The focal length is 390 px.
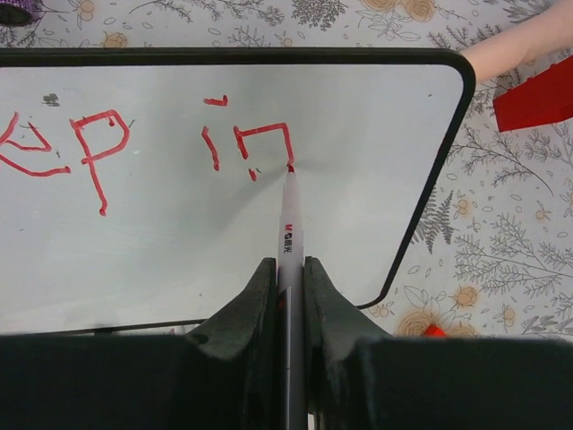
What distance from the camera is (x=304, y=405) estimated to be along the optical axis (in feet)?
0.291

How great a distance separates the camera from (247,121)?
17.7 centimetres

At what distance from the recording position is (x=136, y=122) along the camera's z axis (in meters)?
0.170

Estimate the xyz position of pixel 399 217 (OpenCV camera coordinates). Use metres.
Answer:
(0.069, 0.001, 0.236)

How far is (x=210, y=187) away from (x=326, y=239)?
3.23 inches

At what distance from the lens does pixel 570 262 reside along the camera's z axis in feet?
1.171

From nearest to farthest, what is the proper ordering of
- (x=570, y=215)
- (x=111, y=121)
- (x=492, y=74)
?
(x=111, y=121), (x=492, y=74), (x=570, y=215)

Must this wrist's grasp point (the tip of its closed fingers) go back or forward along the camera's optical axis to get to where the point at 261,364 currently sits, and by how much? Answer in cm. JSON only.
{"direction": "back", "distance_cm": 6.9}

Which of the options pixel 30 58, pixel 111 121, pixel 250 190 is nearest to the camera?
pixel 30 58

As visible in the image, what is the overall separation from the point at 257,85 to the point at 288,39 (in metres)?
0.202

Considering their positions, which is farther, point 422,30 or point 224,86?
point 422,30

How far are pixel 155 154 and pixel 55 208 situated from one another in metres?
0.064

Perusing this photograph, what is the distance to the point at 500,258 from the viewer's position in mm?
350

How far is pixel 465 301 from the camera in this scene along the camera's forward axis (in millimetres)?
344

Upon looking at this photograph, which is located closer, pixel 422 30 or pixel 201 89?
pixel 201 89

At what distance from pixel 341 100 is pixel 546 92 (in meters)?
0.218

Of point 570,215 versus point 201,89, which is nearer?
point 201,89

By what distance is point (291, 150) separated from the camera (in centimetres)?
19.1

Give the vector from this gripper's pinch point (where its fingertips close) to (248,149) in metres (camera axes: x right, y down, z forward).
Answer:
(-0.020, -0.052, 0.038)

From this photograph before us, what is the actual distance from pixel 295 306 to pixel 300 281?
0.60 inches

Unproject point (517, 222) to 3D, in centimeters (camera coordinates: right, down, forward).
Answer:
(21.5, 0.7, 35.4)

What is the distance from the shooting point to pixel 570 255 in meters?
0.357

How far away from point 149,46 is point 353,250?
241mm

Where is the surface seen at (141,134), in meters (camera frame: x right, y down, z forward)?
(-0.065, -0.036, 0.175)

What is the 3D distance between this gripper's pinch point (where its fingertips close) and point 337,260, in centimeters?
11.7

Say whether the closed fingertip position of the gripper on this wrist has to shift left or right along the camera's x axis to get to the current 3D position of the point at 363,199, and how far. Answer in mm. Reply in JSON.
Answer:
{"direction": "right", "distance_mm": 43}

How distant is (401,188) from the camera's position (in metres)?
0.218
